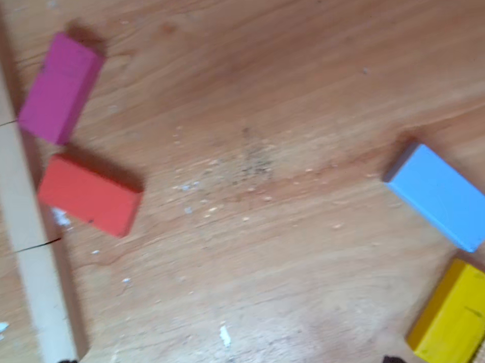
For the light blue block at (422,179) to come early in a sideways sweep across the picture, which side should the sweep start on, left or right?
right
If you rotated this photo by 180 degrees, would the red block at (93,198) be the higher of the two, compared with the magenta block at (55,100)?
yes
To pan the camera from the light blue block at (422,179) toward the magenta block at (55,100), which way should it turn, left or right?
left
